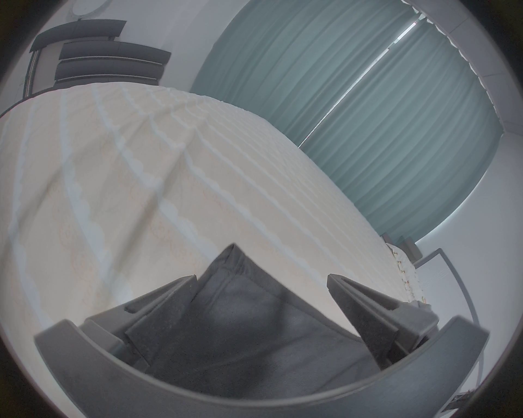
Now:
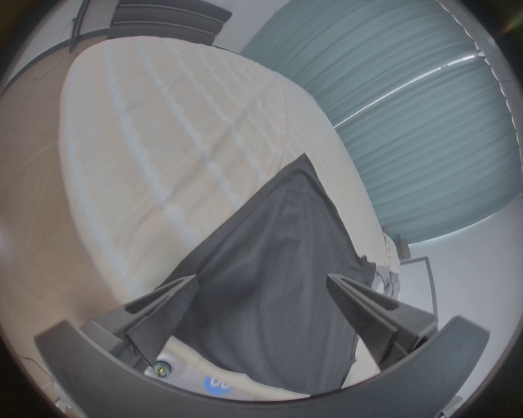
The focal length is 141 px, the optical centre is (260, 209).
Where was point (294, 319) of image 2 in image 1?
out of view
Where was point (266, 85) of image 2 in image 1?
[169, 108]
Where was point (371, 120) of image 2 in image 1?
[337, 126]
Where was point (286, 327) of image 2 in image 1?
out of view
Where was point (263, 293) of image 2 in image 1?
out of view
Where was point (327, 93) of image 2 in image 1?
[283, 111]
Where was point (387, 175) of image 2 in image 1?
[372, 179]
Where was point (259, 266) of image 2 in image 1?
out of view
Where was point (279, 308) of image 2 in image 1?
out of view
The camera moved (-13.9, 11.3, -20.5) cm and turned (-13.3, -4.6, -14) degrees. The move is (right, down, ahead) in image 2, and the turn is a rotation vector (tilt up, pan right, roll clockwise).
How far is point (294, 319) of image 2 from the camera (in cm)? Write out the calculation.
Match in image 1: out of view, so can't triangulate
Depth ≈ 18.6 cm
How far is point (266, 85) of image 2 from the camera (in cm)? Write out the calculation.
Match in image 1: (169, 108)
Lens distortion: too large to triangulate
Depth ≈ 39.5 cm
